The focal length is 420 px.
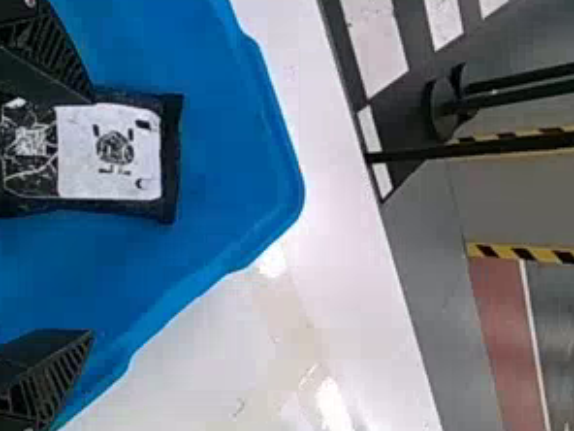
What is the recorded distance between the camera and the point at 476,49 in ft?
8.85

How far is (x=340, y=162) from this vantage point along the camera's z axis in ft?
1.46

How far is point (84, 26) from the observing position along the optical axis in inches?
9.89

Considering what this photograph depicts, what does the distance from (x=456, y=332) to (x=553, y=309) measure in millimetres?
2122

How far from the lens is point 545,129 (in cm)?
209.2

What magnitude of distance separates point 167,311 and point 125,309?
0.078 ft

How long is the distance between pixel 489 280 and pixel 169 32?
311.5 cm

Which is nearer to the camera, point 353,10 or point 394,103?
point 353,10

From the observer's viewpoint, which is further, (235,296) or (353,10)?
(353,10)

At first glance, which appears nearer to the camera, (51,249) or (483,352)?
(51,249)

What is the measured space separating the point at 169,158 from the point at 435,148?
1.46 meters

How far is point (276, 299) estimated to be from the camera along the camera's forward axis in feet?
1.25

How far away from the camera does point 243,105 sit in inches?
10.51

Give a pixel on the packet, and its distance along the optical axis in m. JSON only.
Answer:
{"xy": [109, 152], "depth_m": 0.227}

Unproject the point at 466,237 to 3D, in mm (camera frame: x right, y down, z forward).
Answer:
(1039, 131, 2562)

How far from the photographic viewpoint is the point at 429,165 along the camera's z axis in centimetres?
227.3

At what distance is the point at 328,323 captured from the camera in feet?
1.43

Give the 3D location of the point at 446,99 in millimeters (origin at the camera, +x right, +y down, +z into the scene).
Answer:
(846, -617, 2331)

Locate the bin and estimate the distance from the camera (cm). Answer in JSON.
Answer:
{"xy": [222, 171], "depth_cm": 29.9}
